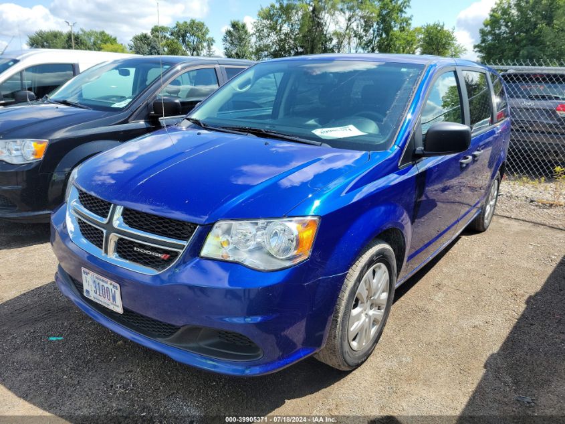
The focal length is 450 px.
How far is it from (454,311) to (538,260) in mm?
1665

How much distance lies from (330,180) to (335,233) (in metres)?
0.29

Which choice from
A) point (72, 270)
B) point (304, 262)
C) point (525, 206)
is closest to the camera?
point (304, 262)

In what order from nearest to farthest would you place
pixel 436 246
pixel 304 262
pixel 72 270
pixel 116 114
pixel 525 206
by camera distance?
pixel 304 262
pixel 72 270
pixel 436 246
pixel 116 114
pixel 525 206

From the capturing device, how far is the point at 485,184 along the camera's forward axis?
14.5 feet

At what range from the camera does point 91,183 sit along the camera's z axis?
2500 mm

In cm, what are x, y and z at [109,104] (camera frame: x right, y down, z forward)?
(-185, -116, 482)

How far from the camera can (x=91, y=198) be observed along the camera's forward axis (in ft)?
8.07

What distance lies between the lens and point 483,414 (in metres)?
2.33

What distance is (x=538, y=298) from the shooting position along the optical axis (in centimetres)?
366

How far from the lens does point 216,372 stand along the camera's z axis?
2.01 meters

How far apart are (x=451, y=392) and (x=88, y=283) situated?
81.2 inches

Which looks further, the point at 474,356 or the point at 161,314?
the point at 474,356

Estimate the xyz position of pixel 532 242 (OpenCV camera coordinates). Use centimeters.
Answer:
(275, 34, 494)

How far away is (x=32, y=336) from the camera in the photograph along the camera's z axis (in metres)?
2.81

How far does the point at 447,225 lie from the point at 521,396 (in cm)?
139

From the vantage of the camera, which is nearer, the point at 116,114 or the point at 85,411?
the point at 85,411

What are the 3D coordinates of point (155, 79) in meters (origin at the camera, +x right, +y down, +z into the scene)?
(-1.40, -1.46, 4.94)

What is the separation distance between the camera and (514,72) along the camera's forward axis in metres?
6.85

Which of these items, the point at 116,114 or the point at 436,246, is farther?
the point at 116,114

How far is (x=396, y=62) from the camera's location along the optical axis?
3271 millimetres

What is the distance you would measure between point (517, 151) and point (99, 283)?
7.41 meters

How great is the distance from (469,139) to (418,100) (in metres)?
0.43
